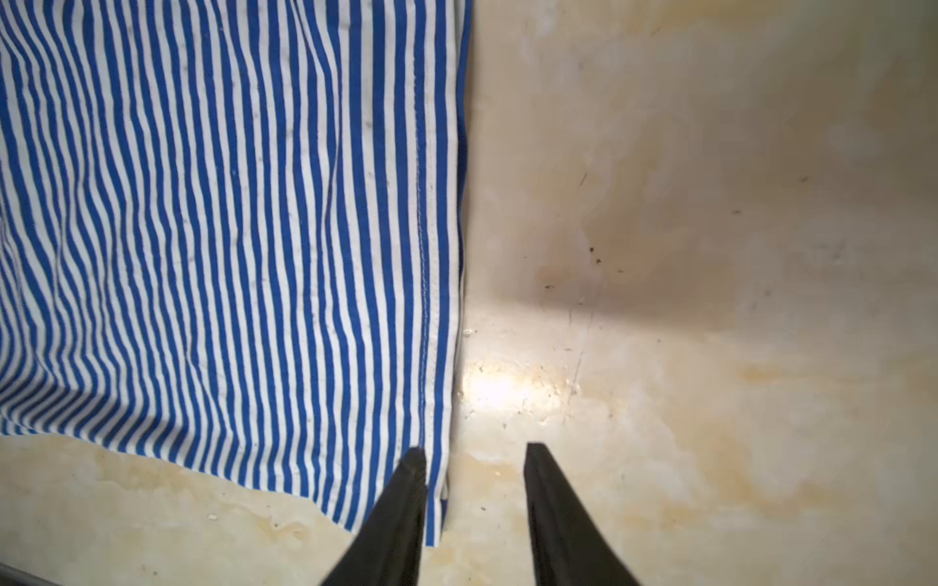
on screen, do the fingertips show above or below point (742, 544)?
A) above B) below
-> A
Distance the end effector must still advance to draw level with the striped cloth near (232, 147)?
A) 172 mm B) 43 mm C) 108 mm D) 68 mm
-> C
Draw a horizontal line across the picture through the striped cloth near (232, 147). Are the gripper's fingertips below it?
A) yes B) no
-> A
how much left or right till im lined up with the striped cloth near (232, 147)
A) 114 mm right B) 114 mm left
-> B
